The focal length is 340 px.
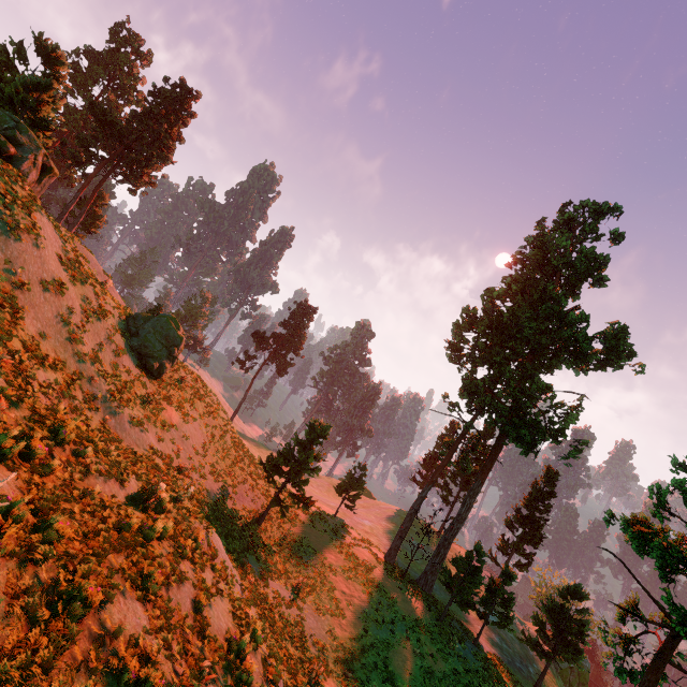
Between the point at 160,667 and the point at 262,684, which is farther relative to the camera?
the point at 262,684

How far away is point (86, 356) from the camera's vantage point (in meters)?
15.1

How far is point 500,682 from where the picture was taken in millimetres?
23266

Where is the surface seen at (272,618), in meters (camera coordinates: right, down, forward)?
(-3.40, 13.10, 16.34)

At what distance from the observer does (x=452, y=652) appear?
22.6 m

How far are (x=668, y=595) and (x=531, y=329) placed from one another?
704 inches

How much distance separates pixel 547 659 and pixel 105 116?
215 feet

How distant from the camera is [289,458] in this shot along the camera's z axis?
2459 centimetres

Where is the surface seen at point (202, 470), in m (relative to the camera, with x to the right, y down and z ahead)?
(-9.10, 8.20, 22.16)

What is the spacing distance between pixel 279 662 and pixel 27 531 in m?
9.98

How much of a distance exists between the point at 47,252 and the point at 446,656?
31.2 meters

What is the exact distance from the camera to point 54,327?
13.8m

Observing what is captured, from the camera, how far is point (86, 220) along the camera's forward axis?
139 feet

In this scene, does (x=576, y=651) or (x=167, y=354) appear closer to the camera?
(x=167, y=354)

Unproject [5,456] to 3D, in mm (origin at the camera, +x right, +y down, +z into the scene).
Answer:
(-6035, 2024, 6141)

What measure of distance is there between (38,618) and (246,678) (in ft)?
20.0

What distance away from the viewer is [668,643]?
46.6 ft

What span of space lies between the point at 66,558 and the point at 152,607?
2328 mm

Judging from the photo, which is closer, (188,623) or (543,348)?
(188,623)

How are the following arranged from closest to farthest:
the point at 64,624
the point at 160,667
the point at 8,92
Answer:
the point at 64,624 < the point at 160,667 < the point at 8,92

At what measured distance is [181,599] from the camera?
820cm

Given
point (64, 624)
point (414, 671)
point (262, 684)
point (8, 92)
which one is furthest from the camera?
point (414, 671)

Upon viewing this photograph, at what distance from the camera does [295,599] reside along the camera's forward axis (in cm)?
2027
